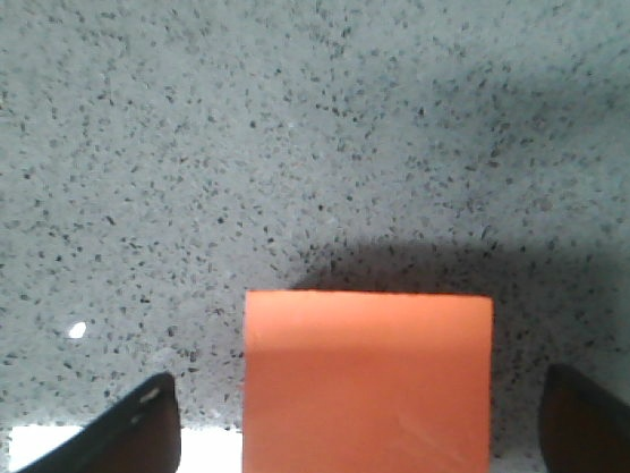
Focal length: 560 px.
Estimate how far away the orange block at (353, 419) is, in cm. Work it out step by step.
True size ≈ 5.7 cm
Endpoints: (243, 416), (488, 423)
Apparent size = √((488 − 243)² + (423 − 416)²) = 245 px
Distance from the camera = focal length × true size ÷ apparent size = 560 × 5.7 ÷ 245 = 13.0 cm
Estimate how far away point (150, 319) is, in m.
0.19
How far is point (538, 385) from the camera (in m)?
0.19
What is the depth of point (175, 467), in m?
0.11
